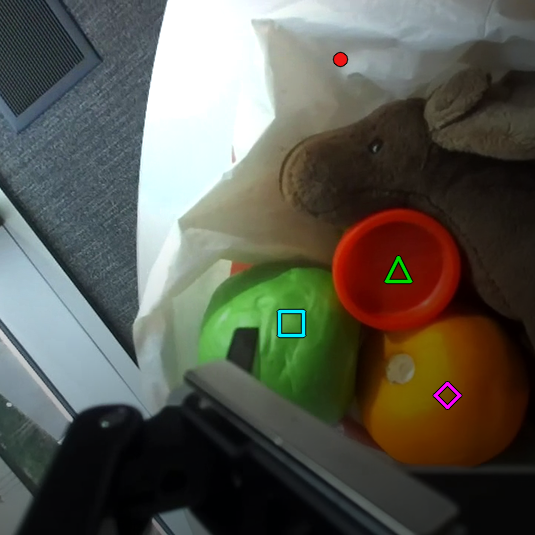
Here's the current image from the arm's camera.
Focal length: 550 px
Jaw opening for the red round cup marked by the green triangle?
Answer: 5 centimeters.
